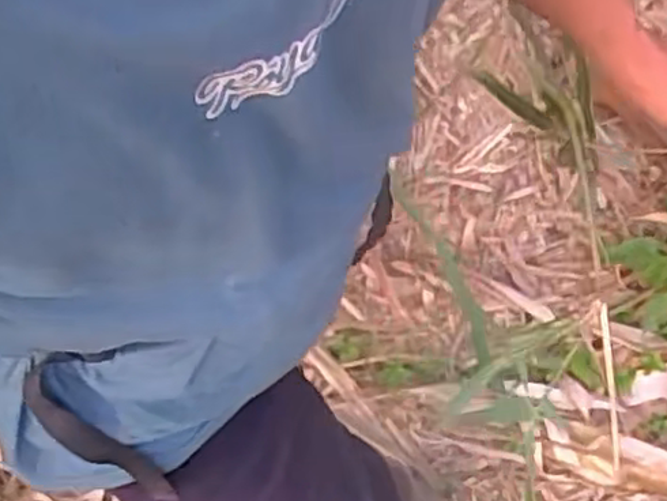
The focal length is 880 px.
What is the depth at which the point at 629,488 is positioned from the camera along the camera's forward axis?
134.8cm

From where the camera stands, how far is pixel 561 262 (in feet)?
4.933

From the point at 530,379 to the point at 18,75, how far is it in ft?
4.230

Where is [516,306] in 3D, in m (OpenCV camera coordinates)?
(0.310, 0.097, 1.477)

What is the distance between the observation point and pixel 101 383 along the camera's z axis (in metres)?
0.503

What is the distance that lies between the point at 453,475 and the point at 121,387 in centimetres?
97.0

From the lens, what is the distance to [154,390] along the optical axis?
510mm

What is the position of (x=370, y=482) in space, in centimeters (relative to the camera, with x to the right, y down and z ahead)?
(3.7, 23.0, 85.0)

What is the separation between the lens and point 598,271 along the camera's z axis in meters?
1.483

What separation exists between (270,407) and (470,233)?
34.00 inches

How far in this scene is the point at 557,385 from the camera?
141.1cm

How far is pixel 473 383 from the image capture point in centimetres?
141.3

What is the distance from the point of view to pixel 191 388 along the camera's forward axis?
0.513 meters

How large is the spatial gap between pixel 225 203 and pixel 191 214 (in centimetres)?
1.5

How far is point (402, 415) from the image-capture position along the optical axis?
140.8 centimetres

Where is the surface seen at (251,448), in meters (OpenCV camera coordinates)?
(-0.067, 0.161, 0.700)
